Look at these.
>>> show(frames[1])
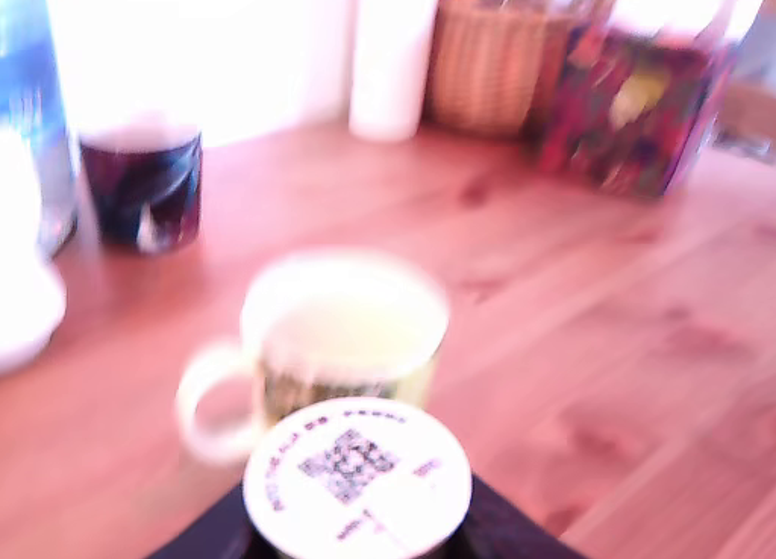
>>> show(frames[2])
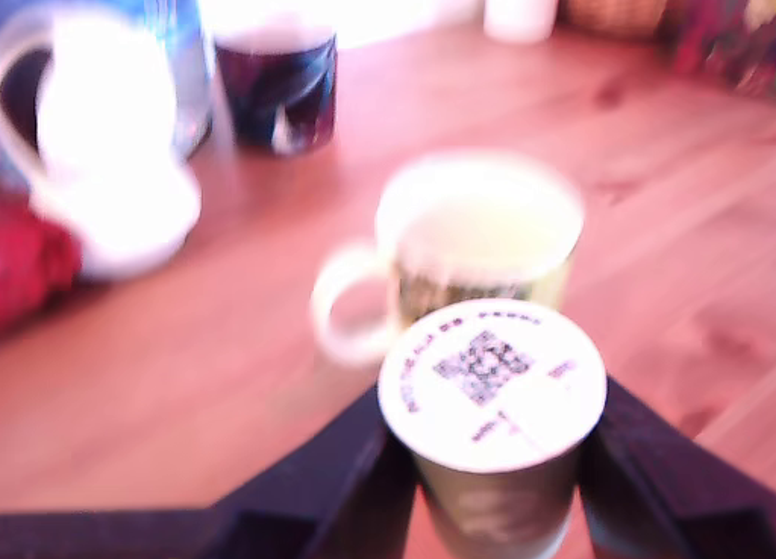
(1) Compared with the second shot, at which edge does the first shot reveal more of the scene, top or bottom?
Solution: Top.
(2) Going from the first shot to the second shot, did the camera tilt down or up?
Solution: Down.
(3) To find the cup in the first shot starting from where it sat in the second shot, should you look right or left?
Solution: Left.
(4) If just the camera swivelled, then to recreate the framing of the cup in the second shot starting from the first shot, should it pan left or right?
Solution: Left.
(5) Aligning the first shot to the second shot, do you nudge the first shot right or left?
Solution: Right.
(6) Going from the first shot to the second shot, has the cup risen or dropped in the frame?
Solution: Risen.
